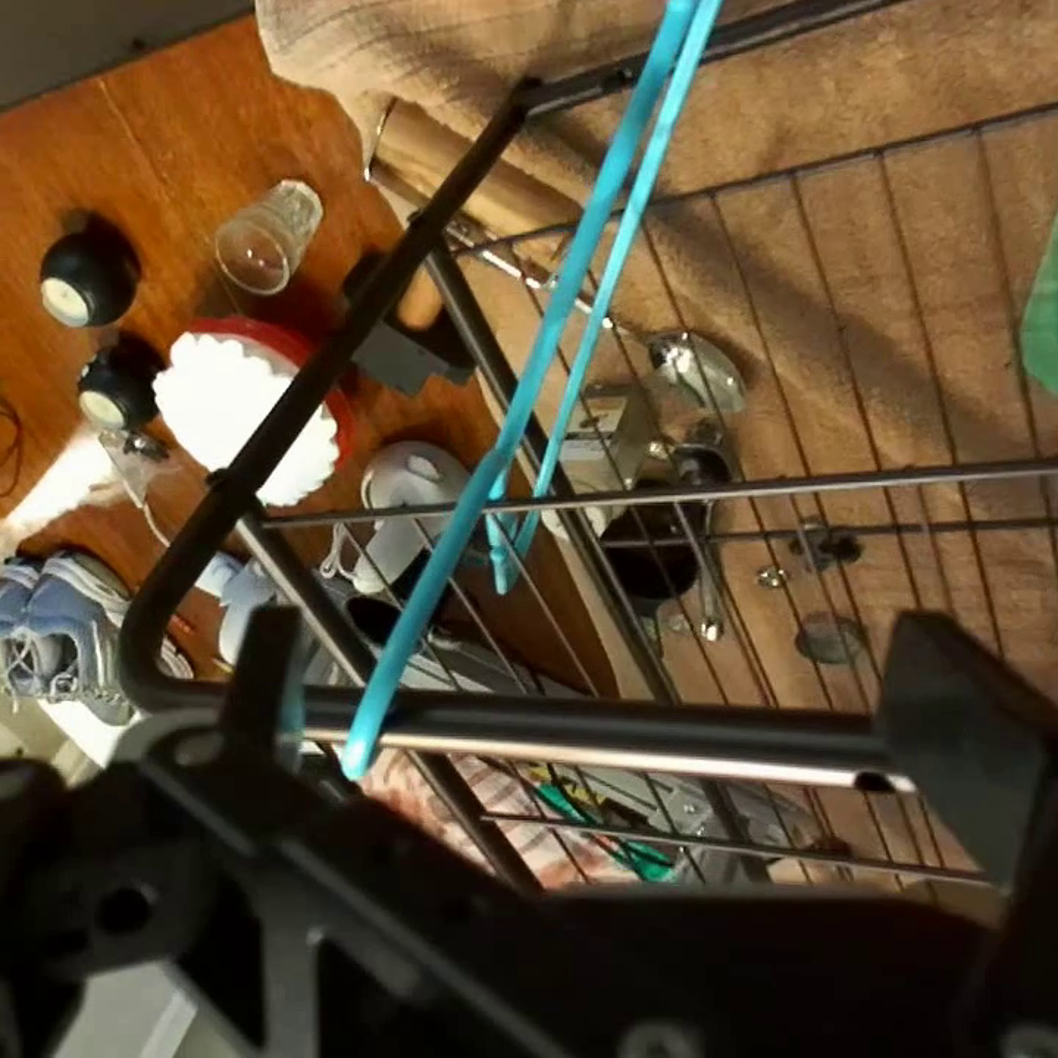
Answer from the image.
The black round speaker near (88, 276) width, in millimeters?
74
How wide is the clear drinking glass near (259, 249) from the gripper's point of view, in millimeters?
45
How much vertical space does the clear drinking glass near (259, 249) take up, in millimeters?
63
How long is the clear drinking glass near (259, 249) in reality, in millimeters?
77
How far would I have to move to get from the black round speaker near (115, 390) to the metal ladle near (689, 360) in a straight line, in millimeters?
428
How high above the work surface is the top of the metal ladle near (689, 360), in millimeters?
17
